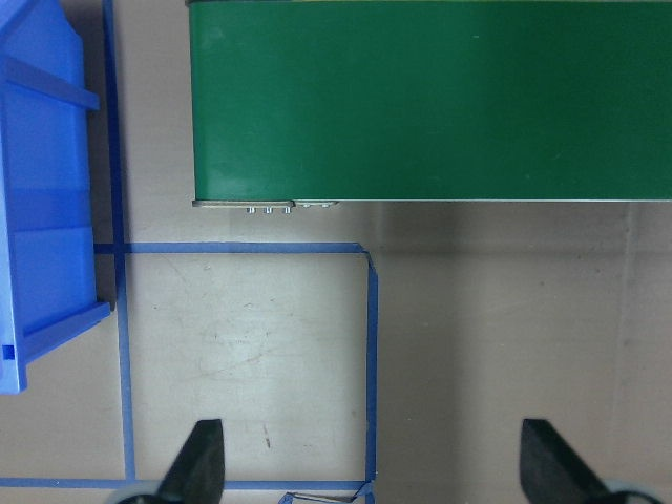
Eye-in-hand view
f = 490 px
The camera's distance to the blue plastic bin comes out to 38.2 cm.
